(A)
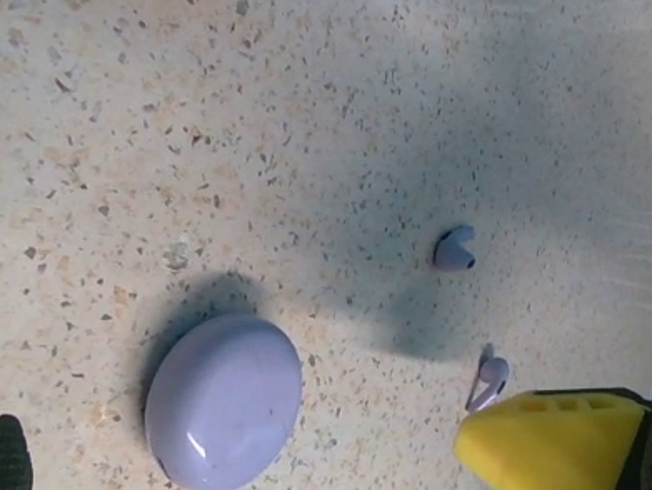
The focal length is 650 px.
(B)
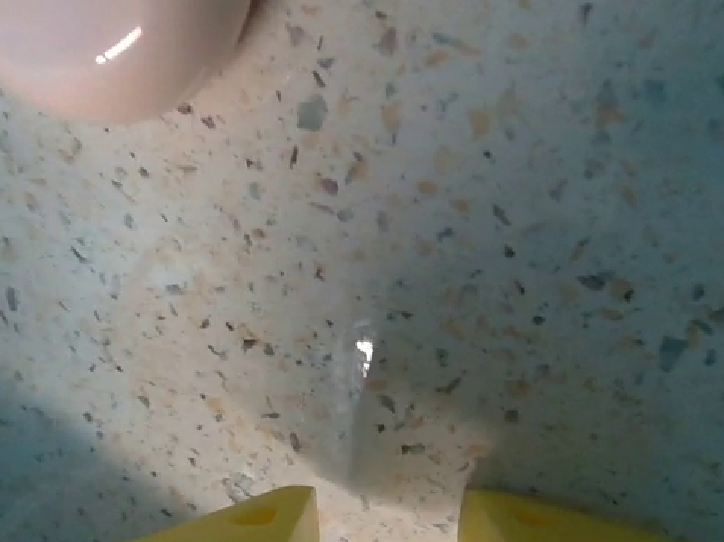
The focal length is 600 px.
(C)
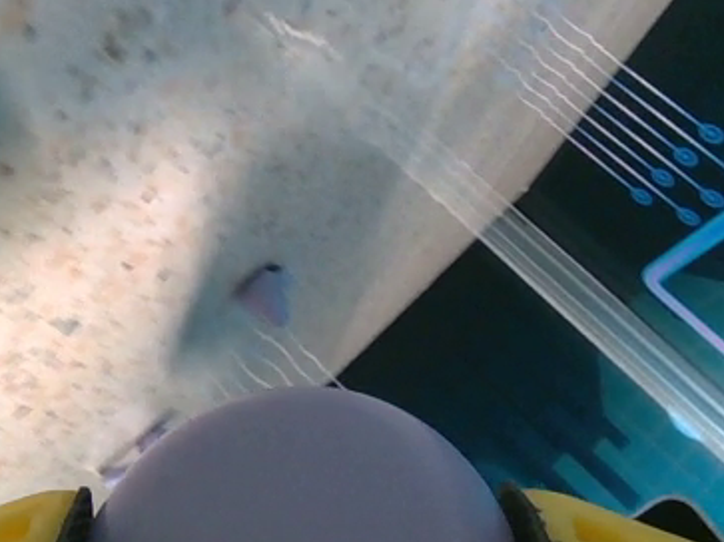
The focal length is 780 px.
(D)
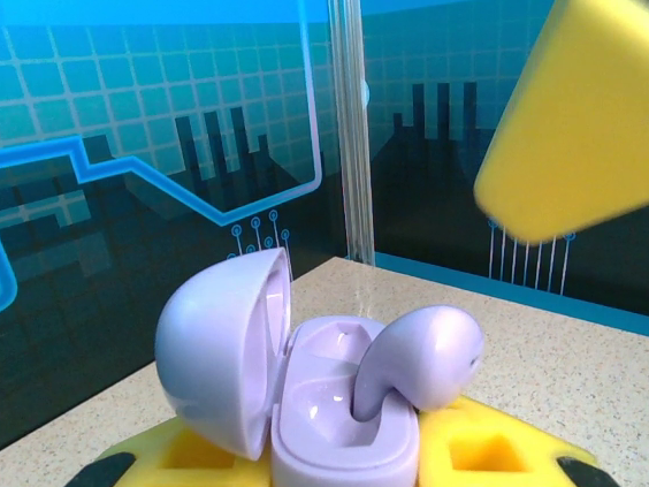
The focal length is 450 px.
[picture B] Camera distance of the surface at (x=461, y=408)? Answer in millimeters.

84 mm

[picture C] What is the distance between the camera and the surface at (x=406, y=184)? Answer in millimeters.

305 mm

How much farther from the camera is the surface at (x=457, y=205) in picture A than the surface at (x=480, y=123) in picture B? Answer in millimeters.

219 mm

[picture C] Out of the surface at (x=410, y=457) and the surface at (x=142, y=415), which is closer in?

the surface at (x=410, y=457)

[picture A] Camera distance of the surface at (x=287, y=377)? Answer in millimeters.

189 mm

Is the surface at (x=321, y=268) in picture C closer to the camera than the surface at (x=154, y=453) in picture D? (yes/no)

no

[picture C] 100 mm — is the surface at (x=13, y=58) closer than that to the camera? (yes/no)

yes

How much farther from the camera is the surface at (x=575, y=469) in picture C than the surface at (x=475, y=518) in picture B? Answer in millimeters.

732 mm

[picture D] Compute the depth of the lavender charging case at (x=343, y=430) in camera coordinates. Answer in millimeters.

63 mm

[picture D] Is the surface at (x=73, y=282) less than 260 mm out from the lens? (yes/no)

no

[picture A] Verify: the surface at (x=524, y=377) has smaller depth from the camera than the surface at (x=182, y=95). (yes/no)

no

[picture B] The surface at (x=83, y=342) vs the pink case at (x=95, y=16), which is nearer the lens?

the pink case at (x=95, y=16)

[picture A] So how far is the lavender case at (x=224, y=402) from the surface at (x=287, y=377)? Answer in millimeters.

25 mm

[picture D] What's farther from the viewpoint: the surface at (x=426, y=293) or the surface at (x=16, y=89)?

the surface at (x=426, y=293)

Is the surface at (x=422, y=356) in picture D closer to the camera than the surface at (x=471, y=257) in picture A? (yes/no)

yes

